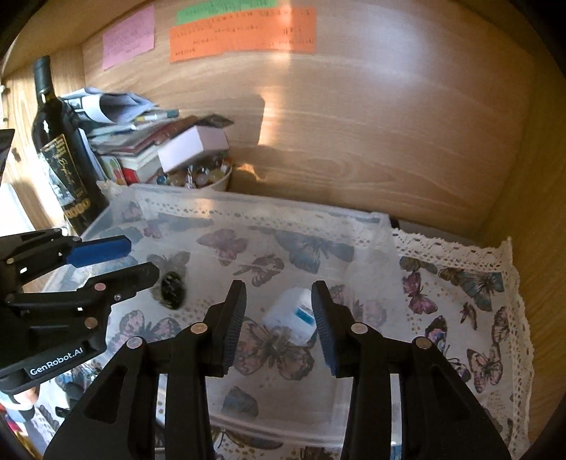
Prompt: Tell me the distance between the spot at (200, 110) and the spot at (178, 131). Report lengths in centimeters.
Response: 6.7

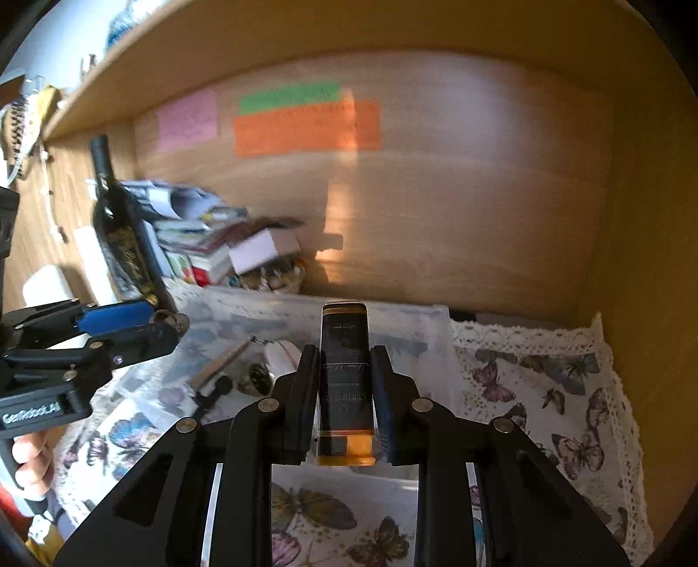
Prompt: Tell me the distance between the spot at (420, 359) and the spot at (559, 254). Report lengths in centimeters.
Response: 23.7

